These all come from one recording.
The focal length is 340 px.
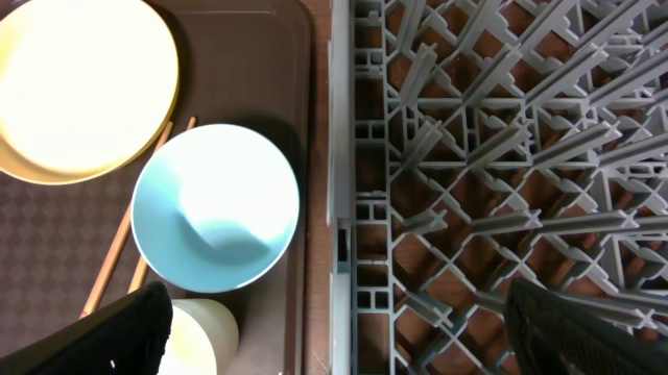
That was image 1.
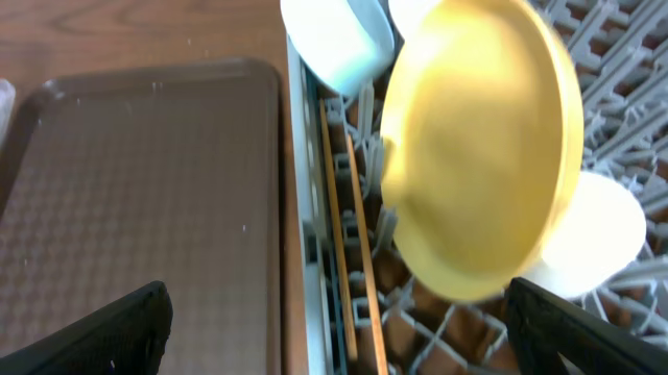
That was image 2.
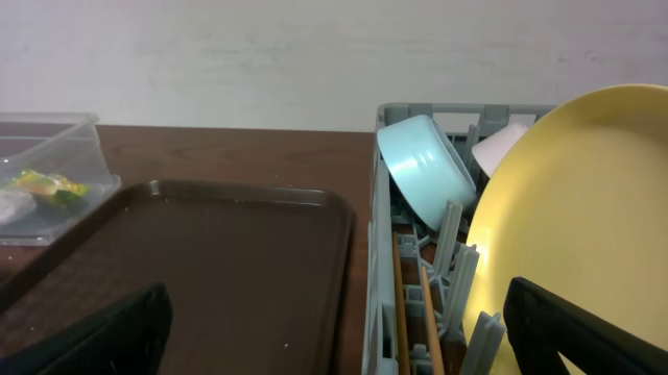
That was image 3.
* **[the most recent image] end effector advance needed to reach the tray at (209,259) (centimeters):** 20.5
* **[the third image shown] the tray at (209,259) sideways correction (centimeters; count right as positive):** -12.3
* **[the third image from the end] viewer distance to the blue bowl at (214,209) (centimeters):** 28.1
